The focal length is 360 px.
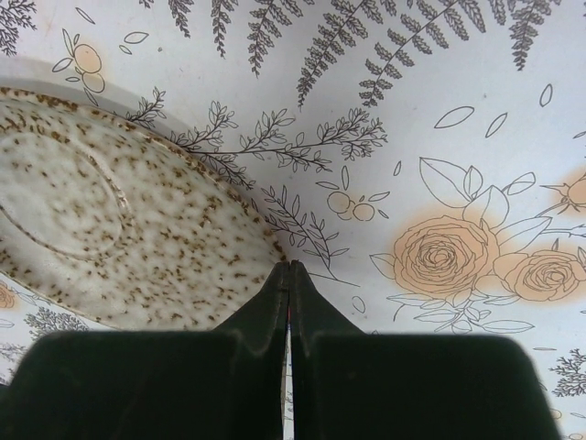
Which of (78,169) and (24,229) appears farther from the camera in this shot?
(24,229)

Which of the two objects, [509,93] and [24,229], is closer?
[509,93]

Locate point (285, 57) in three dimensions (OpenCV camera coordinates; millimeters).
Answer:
(-3, -54, 115)

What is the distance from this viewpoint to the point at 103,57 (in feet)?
0.413

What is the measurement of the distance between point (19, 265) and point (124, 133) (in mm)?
102

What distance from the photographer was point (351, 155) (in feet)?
0.424

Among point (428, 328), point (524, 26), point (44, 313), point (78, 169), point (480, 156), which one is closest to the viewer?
point (524, 26)

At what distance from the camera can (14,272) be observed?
7.06 inches

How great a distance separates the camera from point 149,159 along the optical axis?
139 mm

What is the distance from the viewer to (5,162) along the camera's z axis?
152 mm

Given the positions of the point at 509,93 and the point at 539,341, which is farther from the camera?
the point at 539,341

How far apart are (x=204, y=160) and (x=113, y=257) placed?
2.84 inches

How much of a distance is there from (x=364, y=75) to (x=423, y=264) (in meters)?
0.079

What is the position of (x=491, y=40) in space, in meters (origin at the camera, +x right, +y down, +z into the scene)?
(0.057, -0.053, 0.103)

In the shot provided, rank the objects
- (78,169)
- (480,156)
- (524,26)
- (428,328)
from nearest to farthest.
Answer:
(524,26), (480,156), (78,169), (428,328)

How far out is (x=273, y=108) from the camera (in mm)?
125

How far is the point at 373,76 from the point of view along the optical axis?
0.374 ft

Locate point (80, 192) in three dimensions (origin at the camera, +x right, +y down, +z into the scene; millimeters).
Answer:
(-92, -13, 154)

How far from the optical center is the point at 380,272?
0.155 m

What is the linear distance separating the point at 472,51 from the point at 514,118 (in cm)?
2.6

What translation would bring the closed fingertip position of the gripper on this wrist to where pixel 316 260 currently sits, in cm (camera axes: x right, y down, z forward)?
(1.1, -0.3, 0.9)

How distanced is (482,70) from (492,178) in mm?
37

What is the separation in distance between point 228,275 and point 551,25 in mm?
144

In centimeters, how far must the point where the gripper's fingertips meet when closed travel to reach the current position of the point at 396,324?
6.1

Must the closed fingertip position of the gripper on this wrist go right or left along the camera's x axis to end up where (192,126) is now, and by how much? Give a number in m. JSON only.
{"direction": "left", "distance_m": 0.036}

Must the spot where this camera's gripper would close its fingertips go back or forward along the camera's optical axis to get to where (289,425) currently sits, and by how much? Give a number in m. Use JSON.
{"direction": "back", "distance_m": 0.054}

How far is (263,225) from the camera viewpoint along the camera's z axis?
0.485 ft
